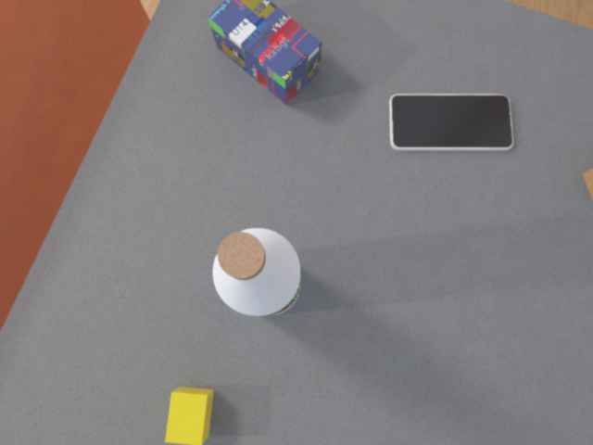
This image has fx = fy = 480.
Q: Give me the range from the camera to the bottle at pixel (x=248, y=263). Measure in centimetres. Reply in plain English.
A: That's 30.6 centimetres.
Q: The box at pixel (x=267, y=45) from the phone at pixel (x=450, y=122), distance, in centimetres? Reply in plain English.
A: Best guess: 25.6 centimetres.
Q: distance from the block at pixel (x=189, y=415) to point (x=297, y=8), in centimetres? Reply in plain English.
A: About 54.5 centimetres, straight-line.
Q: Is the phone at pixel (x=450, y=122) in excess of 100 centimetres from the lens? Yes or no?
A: No
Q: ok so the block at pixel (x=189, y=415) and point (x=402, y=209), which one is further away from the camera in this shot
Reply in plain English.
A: It's point (x=402, y=209).
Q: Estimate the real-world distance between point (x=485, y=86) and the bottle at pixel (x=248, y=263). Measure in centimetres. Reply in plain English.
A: The distance is about 49.5 centimetres.
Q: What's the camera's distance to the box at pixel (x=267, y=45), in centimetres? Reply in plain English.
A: Roughly 58.7 centimetres from the viewpoint.
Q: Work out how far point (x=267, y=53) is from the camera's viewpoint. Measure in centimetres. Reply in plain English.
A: 58.5 centimetres from the camera.
